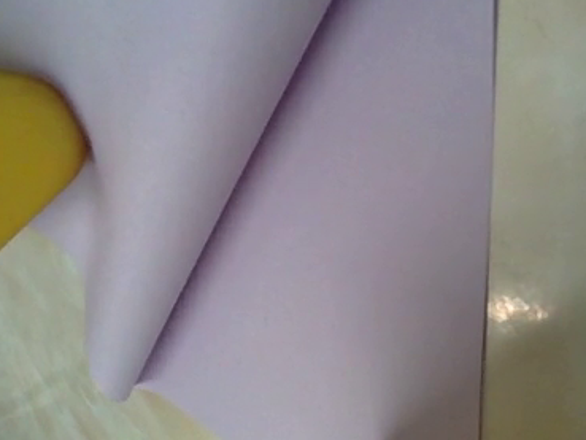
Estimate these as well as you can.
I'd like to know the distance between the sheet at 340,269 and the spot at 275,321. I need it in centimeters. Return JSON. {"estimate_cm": 2.0}
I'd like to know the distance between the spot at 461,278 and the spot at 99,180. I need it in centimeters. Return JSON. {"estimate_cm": 6.3}
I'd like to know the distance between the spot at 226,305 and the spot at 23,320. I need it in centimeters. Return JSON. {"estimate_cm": 14.5}
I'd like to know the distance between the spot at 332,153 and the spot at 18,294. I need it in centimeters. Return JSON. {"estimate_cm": 17.9}
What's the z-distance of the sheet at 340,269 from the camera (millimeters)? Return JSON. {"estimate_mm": 87}
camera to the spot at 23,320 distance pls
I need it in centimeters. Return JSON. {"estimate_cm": 23.0}
